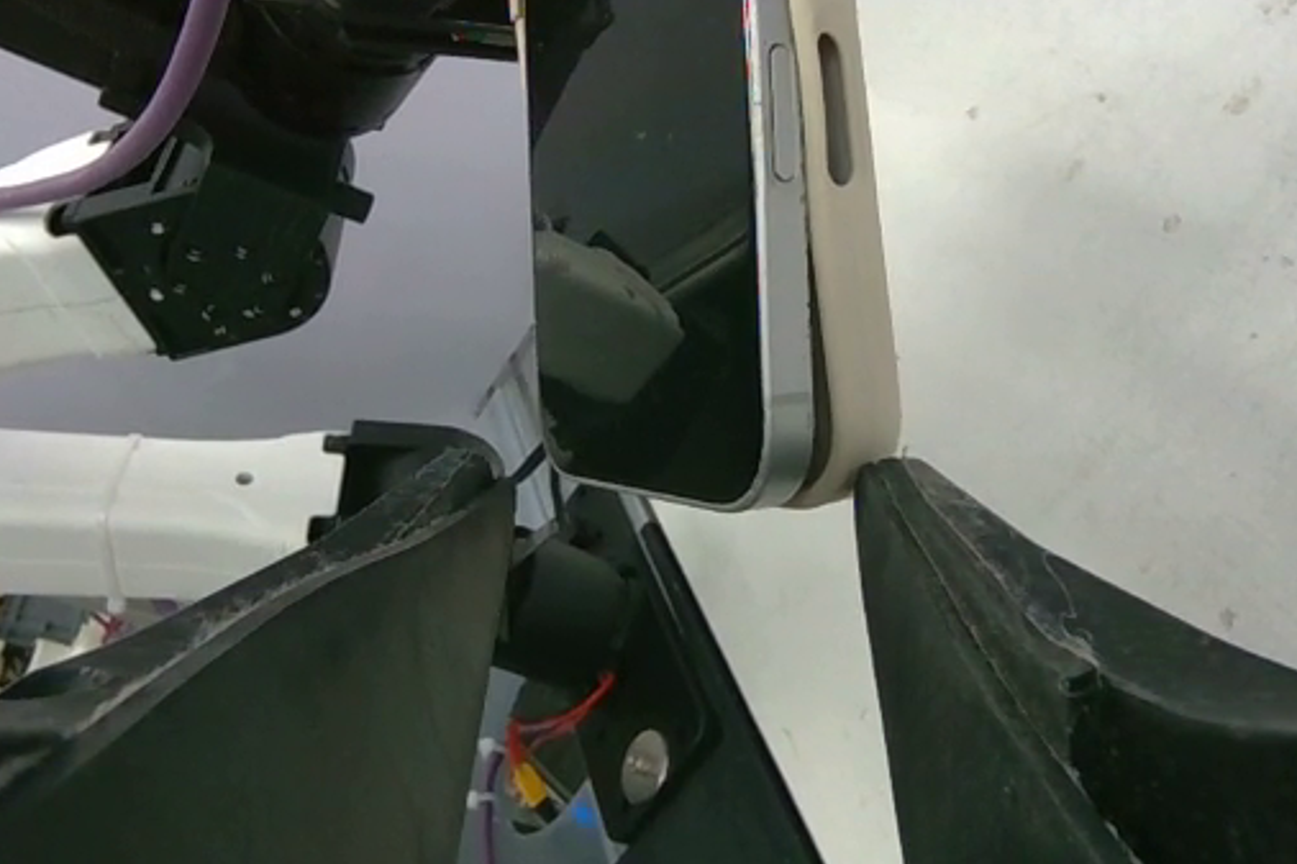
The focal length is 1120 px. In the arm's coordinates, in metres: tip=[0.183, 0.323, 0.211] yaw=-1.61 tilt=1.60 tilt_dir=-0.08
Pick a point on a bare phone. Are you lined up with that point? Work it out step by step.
Bare phone: pixel (713, 298)
Spot straight below the gripper: (690, 475)
Gap right in the picture ~ 0.017 m
Gap up in the picture ~ 0.015 m
Picture right, in the arm's axes = (cos(yaw), sin(yaw)) = (cos(-1.61), sin(-1.61)) = (-0.039, -0.999)
Picture up, in the arm's axes = (-sin(yaw), cos(yaw)) = (0.999, -0.039)
Move = gap right * picture right + gap up * picture up = 0.017 * (-0.039, -0.999) + 0.015 * (0.999, -0.039) = (0.014, -0.018) m
New position = tip + move = (0.183, 0.323) + (0.014, -0.018) = (0.197, 0.305) m
Distance to move = sqrt(0.014**2 + (-0.018)**2) = 0.023 m
Lined up (within 0.02 m)? 0.023 >= 0.02, so no
